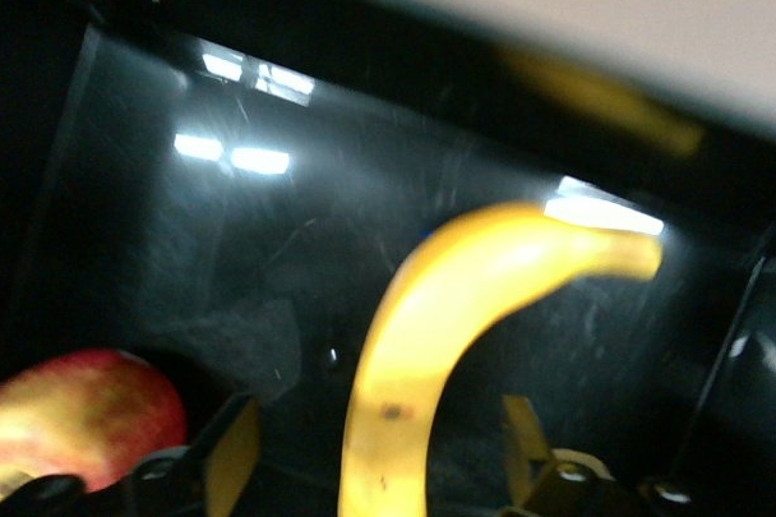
In gripper coordinates, the offset from the fingertips to the banana at (500, 257) is 39 millimeters right, 59 millimeters up and 3 millimeters back.
The separation between the fingertips and the red fruit at (87, 411) measures 98 millimeters.
